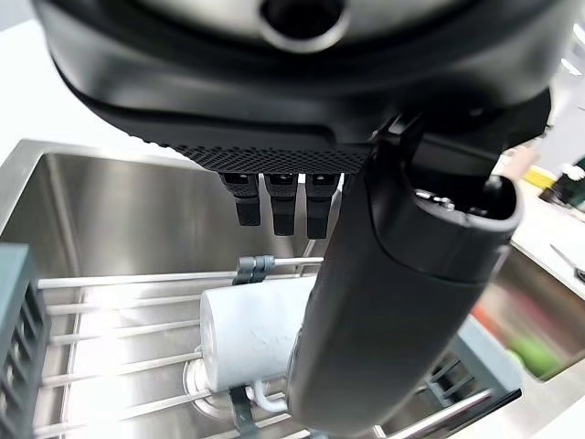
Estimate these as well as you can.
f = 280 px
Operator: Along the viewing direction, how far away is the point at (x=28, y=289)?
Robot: Roughly 18.2 centimeters from the viewpoint.
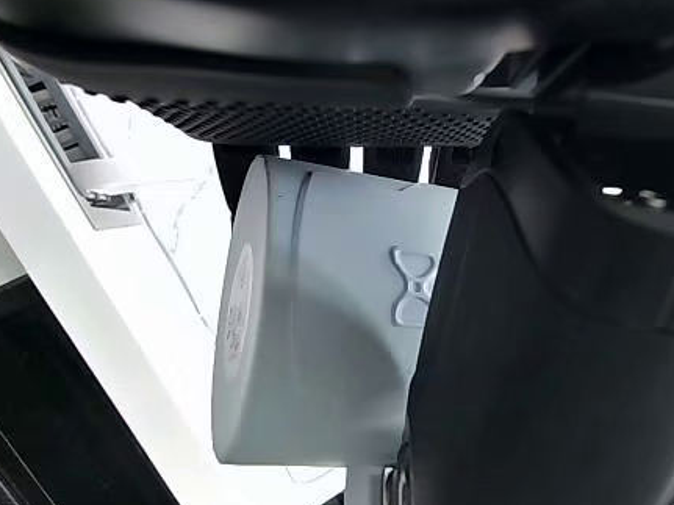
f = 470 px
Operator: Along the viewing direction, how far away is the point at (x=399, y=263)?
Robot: Roughly 9.2 centimeters from the viewpoint.
